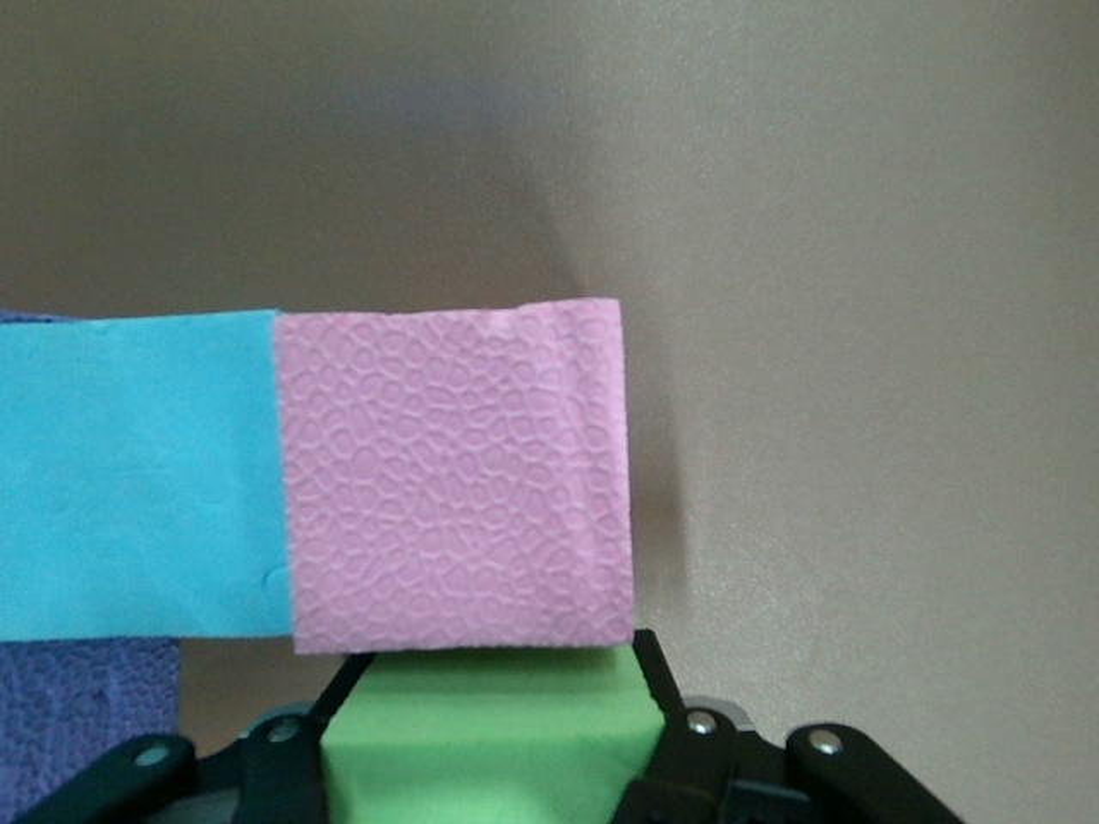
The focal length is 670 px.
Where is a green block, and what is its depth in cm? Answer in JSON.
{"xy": [478, 737], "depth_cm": 10.5}
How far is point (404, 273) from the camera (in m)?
0.176
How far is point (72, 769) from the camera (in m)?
0.149
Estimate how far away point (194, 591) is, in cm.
11.8
